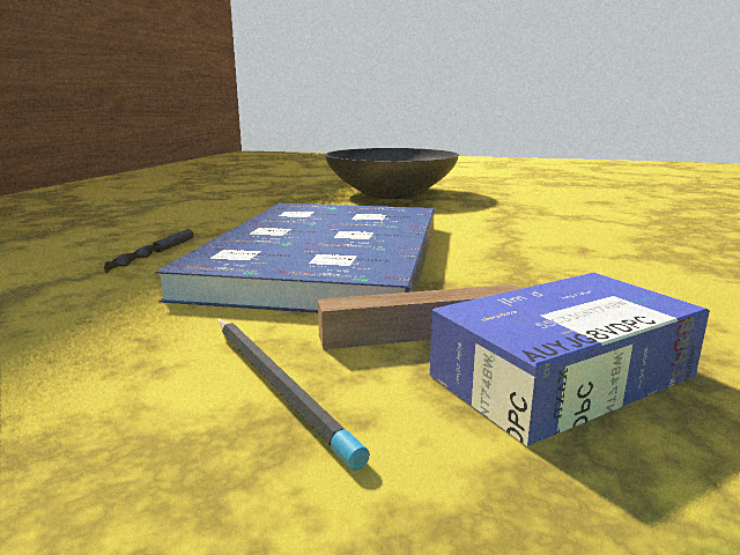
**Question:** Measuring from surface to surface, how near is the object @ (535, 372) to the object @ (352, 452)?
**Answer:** 4.7cm

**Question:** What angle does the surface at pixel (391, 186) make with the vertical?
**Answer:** 52°

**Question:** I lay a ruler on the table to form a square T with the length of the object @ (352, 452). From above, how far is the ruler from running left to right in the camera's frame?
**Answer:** 33°

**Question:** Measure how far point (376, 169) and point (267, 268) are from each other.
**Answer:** 27.2cm

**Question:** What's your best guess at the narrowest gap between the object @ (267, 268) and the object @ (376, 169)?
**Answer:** 8.9cm

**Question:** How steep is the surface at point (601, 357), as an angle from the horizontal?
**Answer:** 90°

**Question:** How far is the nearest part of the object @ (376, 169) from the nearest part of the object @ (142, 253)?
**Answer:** 18.9cm

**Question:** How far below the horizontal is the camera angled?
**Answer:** 19°

